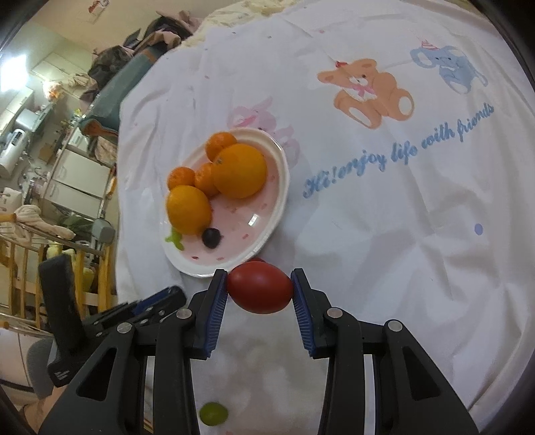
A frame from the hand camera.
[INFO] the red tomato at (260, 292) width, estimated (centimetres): 3.5
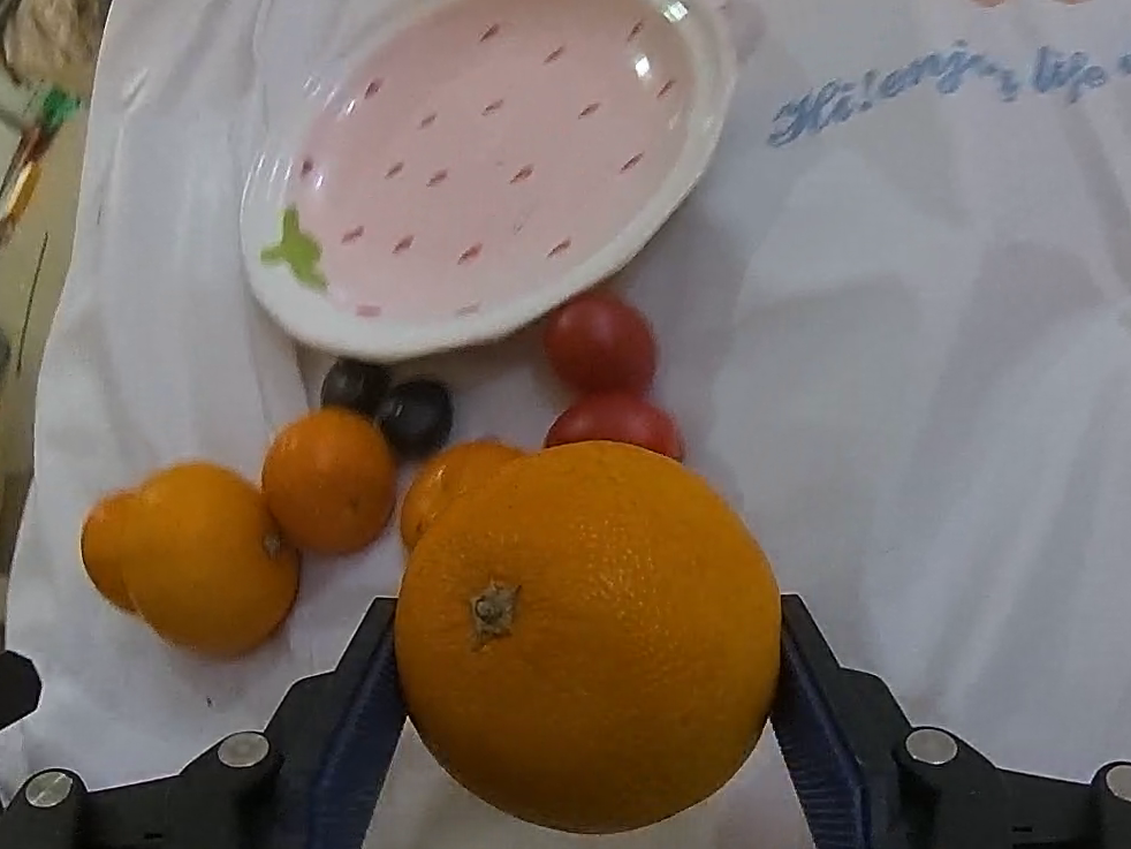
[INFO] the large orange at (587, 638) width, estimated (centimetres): 5.5
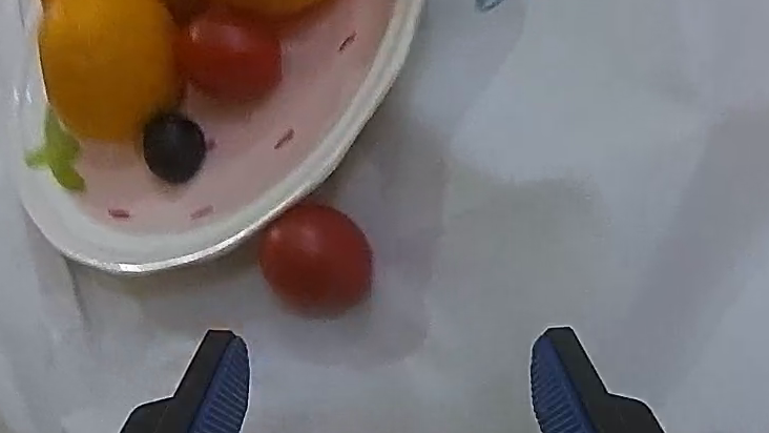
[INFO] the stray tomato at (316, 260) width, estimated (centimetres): 3.2
